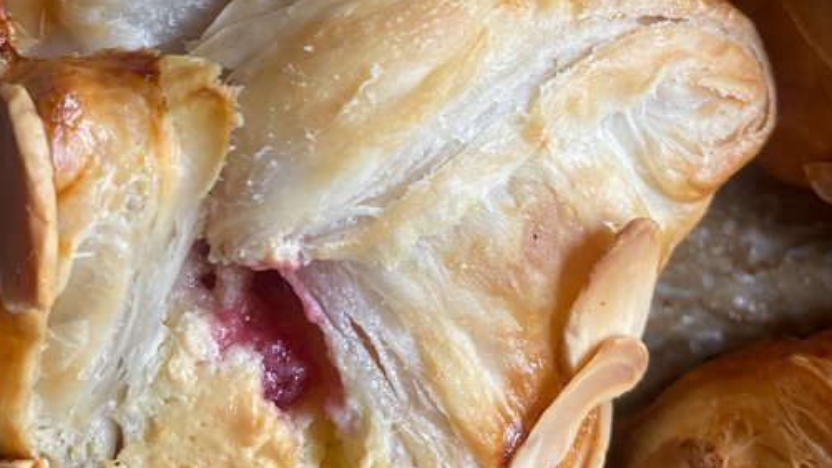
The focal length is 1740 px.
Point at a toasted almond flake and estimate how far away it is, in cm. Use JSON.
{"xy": [19, 201], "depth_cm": 15.4}
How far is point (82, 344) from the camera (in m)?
0.160
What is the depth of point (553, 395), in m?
0.172
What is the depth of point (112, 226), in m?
0.159
